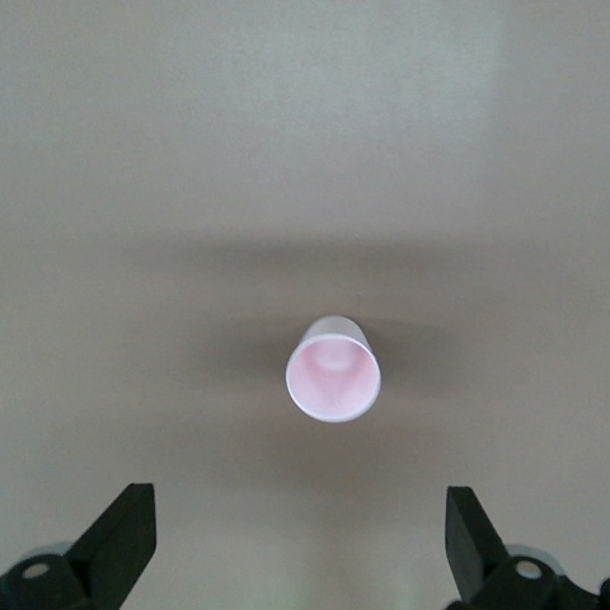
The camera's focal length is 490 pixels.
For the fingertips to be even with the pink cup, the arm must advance 308 mm.
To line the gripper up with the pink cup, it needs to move 8 mm to the right.
